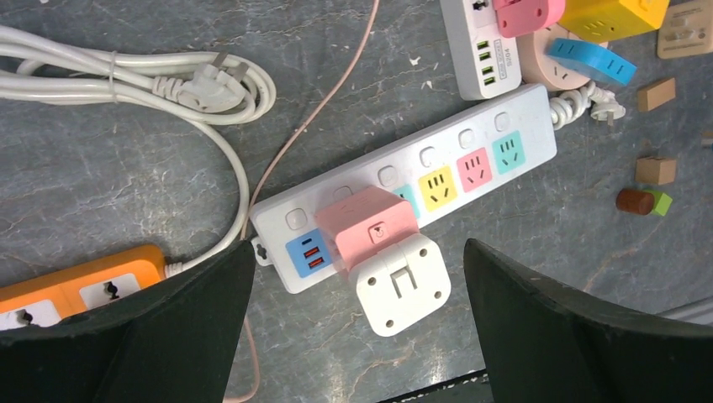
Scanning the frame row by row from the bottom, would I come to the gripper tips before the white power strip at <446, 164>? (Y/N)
Y

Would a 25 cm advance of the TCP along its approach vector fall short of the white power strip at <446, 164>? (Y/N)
N

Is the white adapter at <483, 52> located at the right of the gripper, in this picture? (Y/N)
Y

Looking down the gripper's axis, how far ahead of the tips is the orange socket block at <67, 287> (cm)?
2.8 cm

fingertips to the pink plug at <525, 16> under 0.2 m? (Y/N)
N

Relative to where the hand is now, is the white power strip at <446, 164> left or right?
right

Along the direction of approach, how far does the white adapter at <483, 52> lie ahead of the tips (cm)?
22.1 cm

